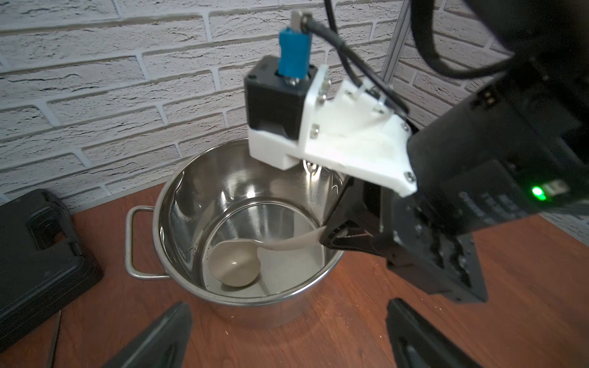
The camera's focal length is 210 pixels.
(1) Give the straight-line distance between the black case at (50,270) and the tool tip. Give it in meters. A rough figure will do.
Solution: 0.43 m.
(2) Figure out whether the pot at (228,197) lies left or right of the hand.
Solution: The answer is left.
(3) How far does the camera sit from the pot? Give it in meters. A rough figure will do.
Solution: The depth is 0.41 m.
